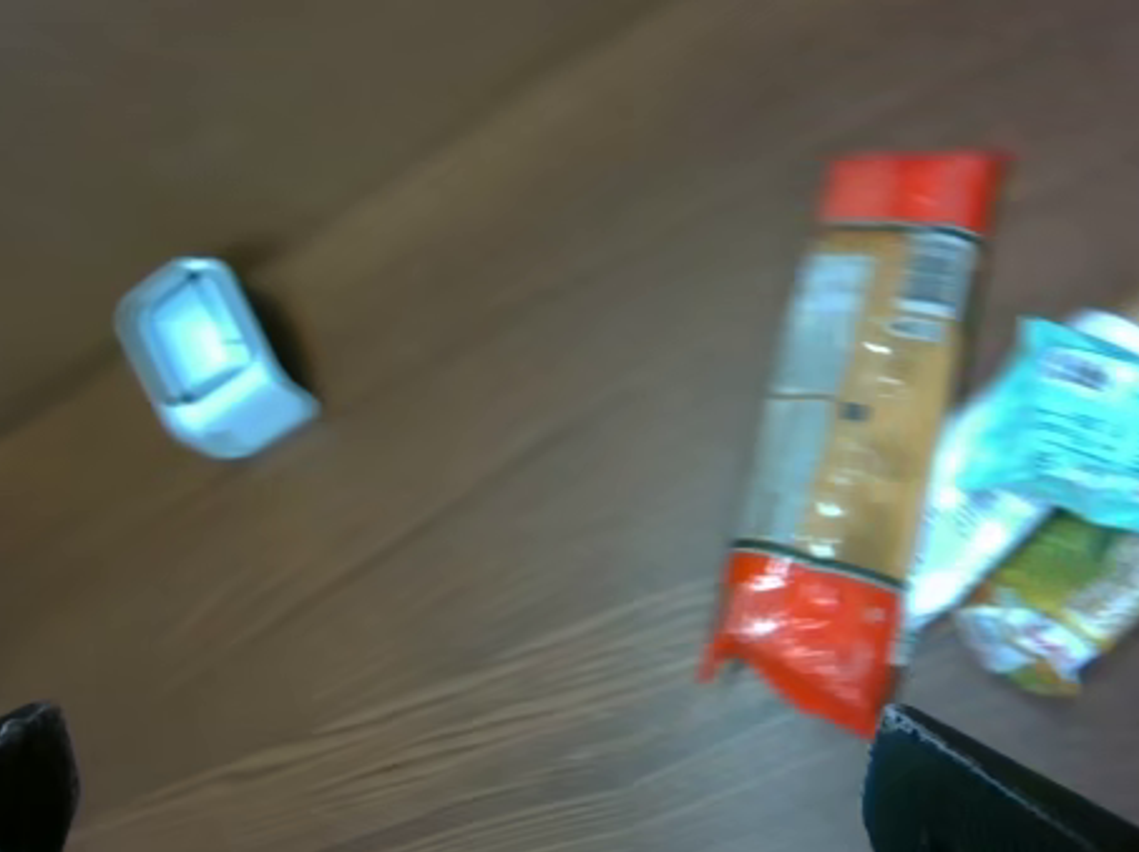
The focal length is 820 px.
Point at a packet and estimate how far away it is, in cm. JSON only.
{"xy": [871, 340], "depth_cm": 40.2}
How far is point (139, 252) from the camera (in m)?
0.65
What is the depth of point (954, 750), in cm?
7.9
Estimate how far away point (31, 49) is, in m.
0.47
